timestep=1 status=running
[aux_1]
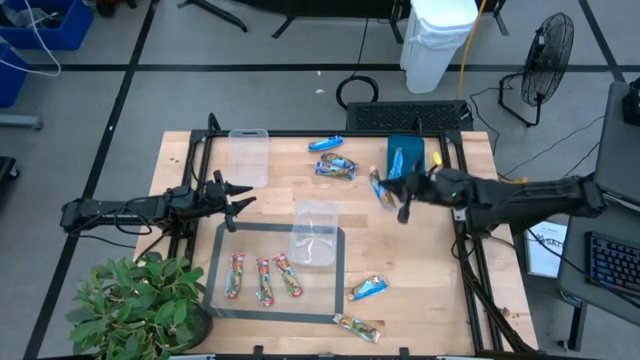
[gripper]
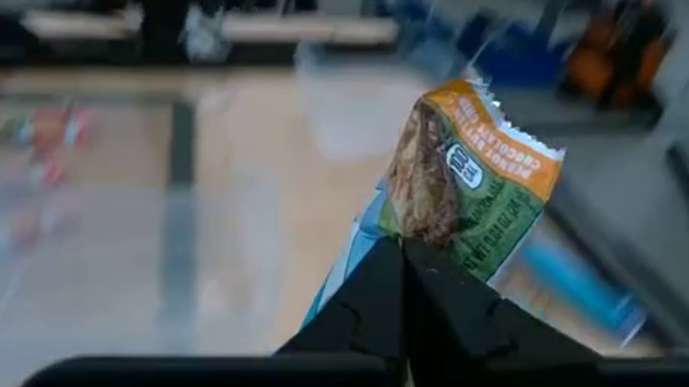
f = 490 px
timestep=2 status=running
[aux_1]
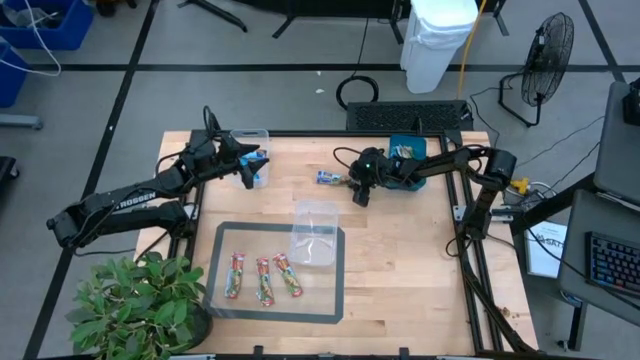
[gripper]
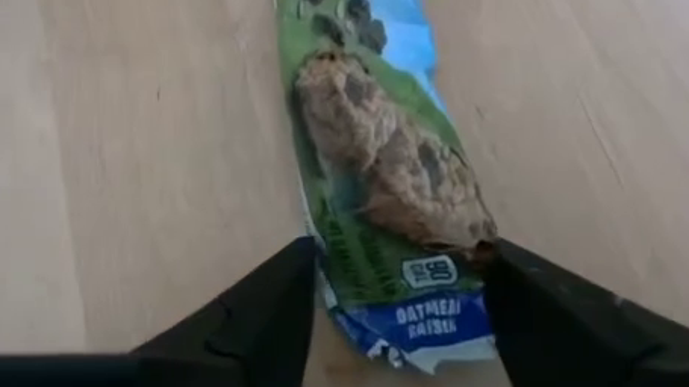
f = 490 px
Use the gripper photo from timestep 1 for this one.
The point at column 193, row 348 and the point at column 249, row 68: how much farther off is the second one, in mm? ~324 millimetres
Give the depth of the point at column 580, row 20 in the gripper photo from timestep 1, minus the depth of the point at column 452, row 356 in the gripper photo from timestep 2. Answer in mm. 3180 millimetres
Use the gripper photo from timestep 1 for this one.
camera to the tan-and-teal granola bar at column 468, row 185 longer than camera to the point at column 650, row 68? nope
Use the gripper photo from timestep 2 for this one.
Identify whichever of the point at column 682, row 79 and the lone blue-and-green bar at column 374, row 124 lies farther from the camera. the point at column 682, row 79
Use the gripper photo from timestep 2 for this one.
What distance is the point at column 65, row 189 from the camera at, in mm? ~114 millimetres
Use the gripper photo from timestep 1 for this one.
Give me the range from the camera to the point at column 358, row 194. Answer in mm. ~490 millimetres
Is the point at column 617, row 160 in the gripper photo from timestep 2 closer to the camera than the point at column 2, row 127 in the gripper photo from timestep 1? yep
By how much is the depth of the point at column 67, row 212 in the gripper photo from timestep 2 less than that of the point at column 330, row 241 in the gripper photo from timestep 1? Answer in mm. 322 millimetres
